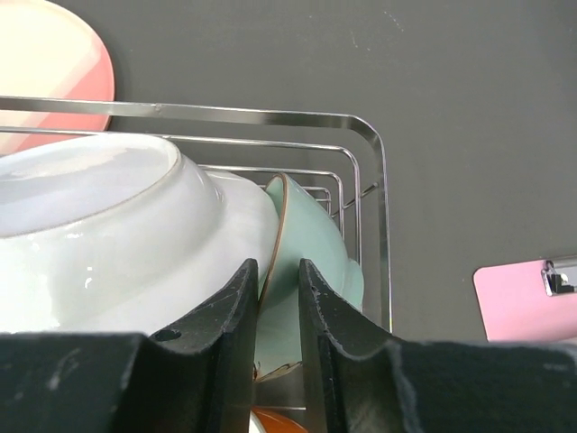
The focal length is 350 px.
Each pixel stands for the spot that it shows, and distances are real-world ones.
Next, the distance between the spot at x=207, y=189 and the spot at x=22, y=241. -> Approx. 2.8 inches
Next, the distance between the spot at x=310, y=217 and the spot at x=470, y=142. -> Approx. 9.3 inches
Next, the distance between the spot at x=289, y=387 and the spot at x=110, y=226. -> Approx. 7.8 inches
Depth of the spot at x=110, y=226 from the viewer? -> Approx. 5.1 inches
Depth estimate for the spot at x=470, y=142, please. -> Approx. 12.7 inches
